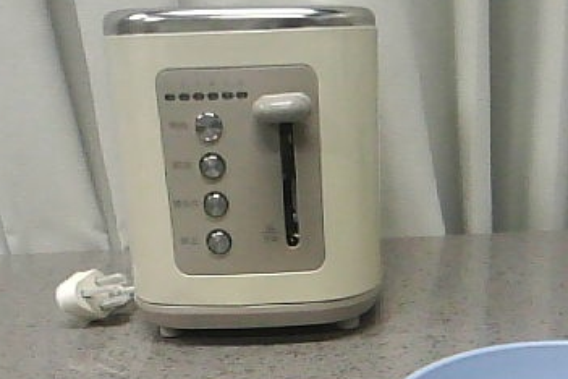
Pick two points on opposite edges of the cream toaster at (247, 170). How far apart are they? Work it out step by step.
Actual size ≈ 14.1 cm
Opposite edges: (124, 173), (379, 167)
Apparent size = √((379 − 124)² + (173 − 167)²) = 255 px
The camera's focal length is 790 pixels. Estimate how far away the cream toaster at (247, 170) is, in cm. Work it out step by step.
Distance = focal length × actual size ÷ apparent size = 790 × 14.1 ÷ 255 = 43.7 cm
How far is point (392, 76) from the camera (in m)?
0.67
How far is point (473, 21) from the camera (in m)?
0.65
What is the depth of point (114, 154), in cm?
65.9
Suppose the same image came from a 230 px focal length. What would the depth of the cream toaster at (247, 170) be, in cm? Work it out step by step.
Distance = focal length × actual size ÷ apparent size = 230 × 14.1 ÷ 255 = 12.7 cm
